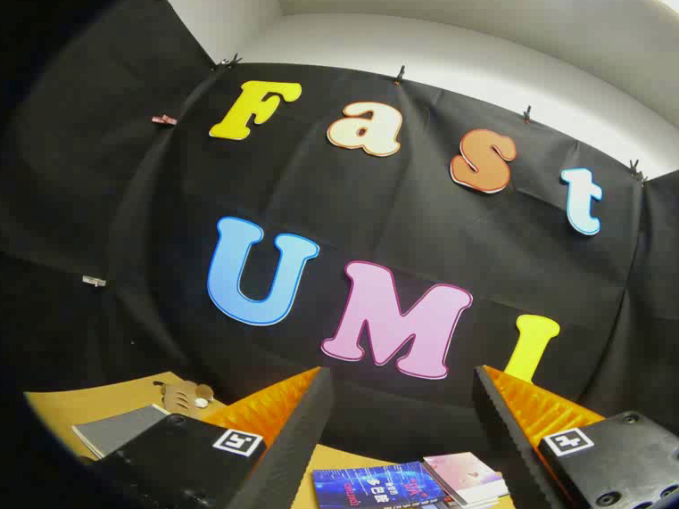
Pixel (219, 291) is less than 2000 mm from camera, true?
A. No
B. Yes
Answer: B.
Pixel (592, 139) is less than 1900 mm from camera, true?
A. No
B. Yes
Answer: B.
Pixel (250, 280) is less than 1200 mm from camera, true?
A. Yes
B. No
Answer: A.
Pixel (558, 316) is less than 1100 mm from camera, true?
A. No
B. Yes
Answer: B.
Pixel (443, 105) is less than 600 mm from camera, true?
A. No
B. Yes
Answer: A.
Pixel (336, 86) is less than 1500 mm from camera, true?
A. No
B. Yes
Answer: B.
